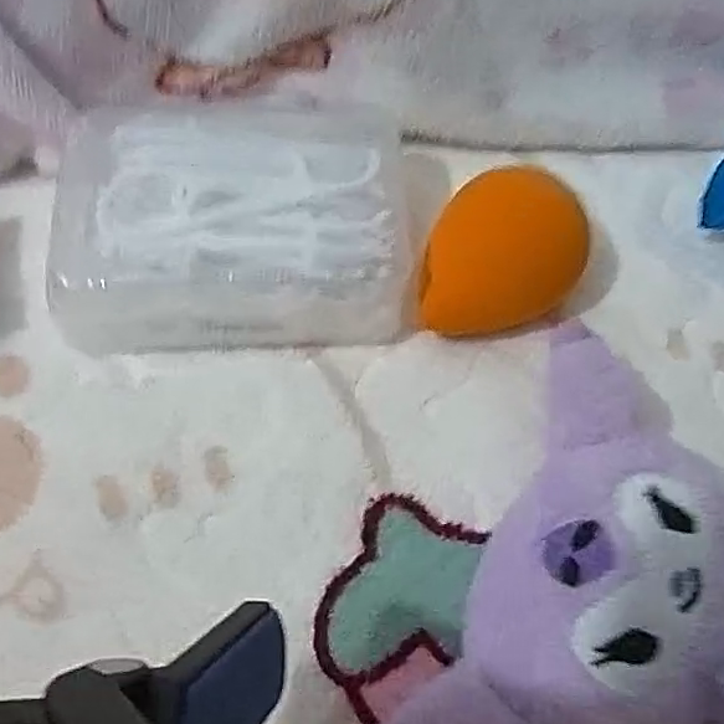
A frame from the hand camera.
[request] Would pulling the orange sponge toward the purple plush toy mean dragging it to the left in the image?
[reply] No.
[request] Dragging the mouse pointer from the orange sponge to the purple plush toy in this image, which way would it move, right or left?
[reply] Right.
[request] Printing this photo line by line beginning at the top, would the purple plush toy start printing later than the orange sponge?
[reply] Yes.
